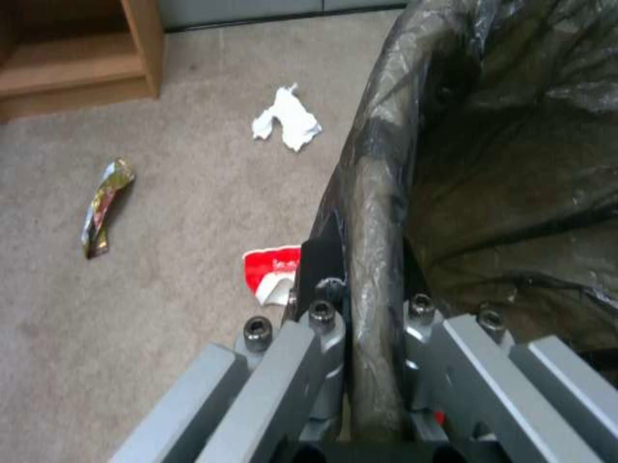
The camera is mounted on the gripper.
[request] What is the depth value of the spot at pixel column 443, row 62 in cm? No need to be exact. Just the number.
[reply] 14
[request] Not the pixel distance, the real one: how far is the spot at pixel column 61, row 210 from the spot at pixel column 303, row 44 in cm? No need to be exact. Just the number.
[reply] 75
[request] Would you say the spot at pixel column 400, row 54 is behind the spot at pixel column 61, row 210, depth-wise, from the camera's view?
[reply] Nope.
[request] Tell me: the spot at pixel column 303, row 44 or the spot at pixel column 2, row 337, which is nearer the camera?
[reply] spot at pixel column 2, row 337
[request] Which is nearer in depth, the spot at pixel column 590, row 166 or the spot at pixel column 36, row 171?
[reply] spot at pixel column 590, row 166
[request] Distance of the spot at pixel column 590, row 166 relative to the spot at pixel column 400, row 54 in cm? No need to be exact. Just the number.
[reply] 16
